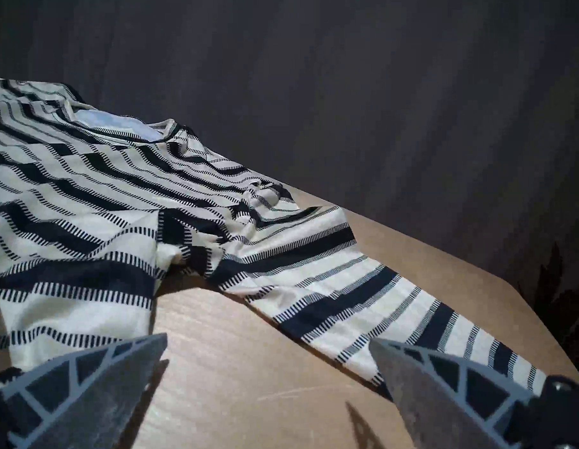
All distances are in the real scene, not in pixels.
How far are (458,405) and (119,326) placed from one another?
11.5 cm

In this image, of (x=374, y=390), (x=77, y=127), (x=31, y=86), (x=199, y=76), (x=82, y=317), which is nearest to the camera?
(x=82, y=317)

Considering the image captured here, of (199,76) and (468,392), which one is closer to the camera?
(468,392)

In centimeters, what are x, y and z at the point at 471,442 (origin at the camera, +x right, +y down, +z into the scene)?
(4.1, 4.7, 5.8)

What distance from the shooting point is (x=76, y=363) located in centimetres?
6.9

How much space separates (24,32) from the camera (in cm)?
90.4

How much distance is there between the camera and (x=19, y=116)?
293 millimetres

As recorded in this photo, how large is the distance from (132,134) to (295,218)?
20.5 cm

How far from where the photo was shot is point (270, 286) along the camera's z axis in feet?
0.570

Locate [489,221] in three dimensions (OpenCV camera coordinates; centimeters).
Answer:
(63.3, -1.5, 95.7)

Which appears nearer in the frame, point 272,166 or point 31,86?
point 31,86

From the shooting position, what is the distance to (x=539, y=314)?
0.838 metres

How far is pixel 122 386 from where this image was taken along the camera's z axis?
0.077m

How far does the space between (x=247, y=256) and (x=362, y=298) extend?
89mm

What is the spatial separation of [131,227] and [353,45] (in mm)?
923

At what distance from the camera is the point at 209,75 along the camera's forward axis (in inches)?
37.12

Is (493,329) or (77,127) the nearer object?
(493,329)

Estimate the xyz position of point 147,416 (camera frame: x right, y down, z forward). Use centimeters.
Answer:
(-4.9, 6.6, 9.4)

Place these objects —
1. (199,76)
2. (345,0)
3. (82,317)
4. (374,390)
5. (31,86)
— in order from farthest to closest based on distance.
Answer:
(199,76) → (345,0) → (31,86) → (374,390) → (82,317)

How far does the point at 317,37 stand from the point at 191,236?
89.7 cm

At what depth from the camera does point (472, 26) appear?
31.21 inches

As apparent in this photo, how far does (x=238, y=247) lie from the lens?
0.211m

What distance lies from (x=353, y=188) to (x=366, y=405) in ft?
2.983
